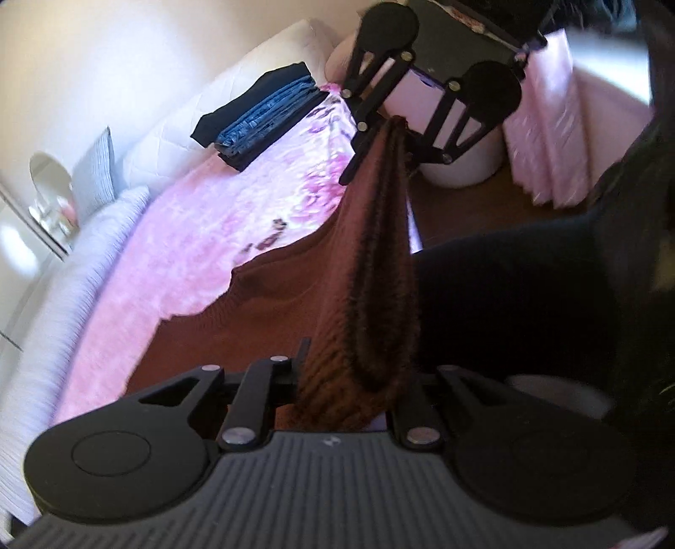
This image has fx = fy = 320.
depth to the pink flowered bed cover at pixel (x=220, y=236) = 59.8 centimetres.
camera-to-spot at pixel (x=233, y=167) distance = 86.8 centimetres.
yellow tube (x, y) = No yellow tube visible.
